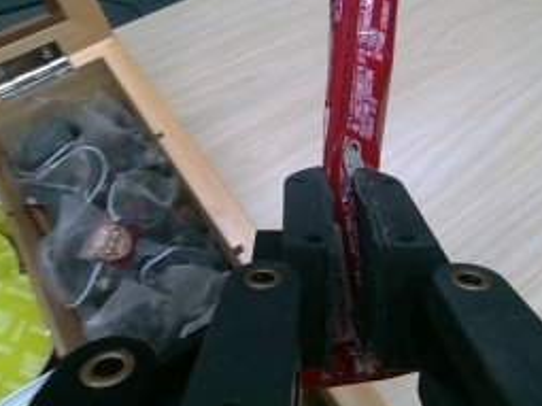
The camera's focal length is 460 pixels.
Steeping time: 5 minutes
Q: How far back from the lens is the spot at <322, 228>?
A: Around 8.5 cm.
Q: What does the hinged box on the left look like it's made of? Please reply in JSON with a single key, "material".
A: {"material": "wood"}
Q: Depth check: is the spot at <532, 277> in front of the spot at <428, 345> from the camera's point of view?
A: No.
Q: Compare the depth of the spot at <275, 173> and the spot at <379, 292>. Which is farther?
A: The spot at <275, 173>.
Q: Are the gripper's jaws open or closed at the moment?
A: Closed on a red packet
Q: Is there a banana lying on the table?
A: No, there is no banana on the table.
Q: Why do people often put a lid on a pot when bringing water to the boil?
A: A lid keeps heat in, so the water boils faster.
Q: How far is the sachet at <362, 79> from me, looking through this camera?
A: Around 10.6 cm.
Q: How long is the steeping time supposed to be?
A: The steeping time is 5 minutes.
